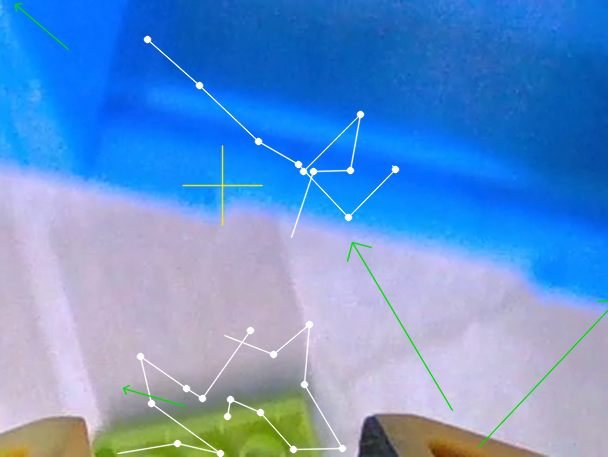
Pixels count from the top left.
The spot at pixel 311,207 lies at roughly 174 mm from the camera.
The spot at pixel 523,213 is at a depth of 176 mm.
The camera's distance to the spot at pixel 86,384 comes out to 241 mm.
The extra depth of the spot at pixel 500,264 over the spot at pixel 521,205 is 46 mm.
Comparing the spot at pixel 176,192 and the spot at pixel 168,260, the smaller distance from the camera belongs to the spot at pixel 176,192.
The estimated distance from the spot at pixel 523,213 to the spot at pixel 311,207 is 45 mm.
